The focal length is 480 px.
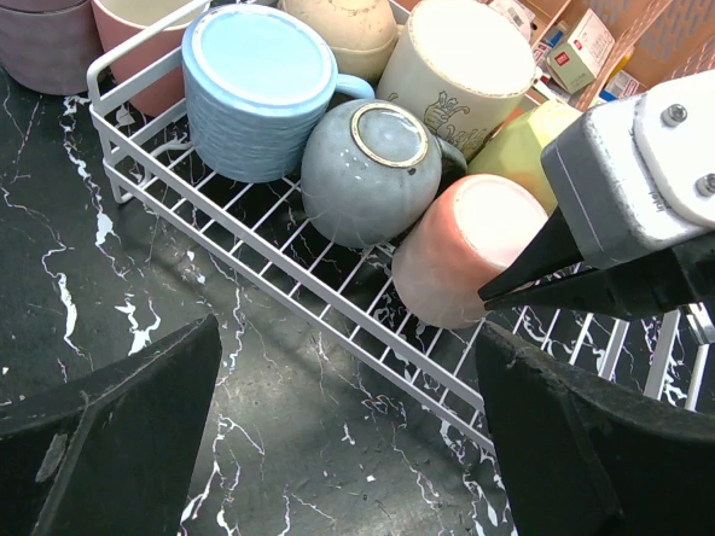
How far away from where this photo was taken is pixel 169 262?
36.4 cm

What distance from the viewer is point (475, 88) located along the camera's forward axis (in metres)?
0.316

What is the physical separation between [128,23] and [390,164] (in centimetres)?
20.6

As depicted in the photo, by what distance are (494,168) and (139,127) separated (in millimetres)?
300

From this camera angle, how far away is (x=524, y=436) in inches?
4.10

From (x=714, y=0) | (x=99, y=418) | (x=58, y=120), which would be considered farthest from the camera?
(x=714, y=0)

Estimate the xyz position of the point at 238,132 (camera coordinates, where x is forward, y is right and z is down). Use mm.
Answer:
(306, -77, -88)

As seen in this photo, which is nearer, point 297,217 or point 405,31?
point 405,31

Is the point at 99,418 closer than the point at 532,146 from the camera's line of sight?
Yes

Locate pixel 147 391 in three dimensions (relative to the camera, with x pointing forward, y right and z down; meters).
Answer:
(0.097, -0.043, 0.026)

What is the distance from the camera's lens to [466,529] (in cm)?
34.7

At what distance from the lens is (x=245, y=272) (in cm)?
32.5

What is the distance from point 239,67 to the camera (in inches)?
11.68

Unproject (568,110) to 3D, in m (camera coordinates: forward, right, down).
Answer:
(0.336, 0.149, -0.112)

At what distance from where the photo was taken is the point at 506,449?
4.59 inches

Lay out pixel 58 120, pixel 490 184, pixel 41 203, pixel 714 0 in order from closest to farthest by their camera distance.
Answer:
pixel 490 184 < pixel 41 203 < pixel 58 120 < pixel 714 0

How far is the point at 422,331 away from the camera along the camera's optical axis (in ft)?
1.327

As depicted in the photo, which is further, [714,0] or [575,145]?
[714,0]

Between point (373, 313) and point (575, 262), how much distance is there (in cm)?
20.5

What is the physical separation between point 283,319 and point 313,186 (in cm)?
11.4

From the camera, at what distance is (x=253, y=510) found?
311mm

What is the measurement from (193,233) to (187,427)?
0.742ft

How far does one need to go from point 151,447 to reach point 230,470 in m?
0.243
